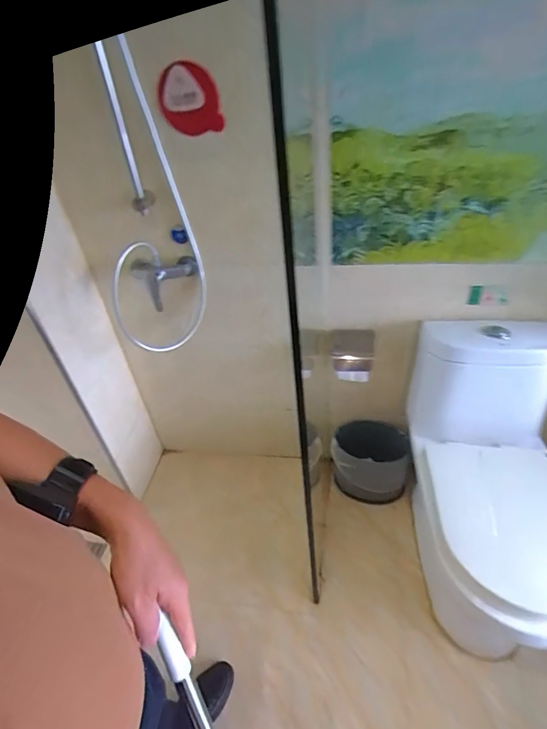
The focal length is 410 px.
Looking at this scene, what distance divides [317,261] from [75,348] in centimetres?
78.4

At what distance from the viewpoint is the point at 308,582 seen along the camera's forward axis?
4.520ft

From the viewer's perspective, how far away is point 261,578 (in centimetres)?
140.2

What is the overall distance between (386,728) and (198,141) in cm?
161.9

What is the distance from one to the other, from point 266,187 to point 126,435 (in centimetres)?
97.2

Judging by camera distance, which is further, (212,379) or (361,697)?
(212,379)

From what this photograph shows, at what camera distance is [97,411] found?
1315mm

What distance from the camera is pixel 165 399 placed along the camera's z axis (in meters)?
1.80

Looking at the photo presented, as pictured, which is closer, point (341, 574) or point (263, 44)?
point (263, 44)

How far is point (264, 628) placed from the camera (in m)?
1.28

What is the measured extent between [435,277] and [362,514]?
900 mm

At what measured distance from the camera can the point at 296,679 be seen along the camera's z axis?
1.18 m

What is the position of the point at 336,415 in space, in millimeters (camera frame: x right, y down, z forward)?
(248, 202, 1596)

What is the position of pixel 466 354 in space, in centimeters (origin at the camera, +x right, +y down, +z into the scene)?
(52.7, -2.7, 110.9)

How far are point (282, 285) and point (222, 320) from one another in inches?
13.08

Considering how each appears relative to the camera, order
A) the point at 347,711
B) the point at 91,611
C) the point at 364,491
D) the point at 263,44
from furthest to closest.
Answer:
the point at 364,491, the point at 347,711, the point at 263,44, the point at 91,611

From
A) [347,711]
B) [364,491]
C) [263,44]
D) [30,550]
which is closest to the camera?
[30,550]

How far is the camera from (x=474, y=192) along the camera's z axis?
0.98 metres

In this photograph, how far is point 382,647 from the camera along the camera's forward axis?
1.24m

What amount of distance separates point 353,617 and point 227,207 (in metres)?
1.33

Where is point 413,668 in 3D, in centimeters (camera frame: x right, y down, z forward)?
(41.0, 89.2, 118.7)

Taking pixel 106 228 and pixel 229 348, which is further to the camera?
pixel 229 348

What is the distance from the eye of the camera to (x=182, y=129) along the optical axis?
1028mm
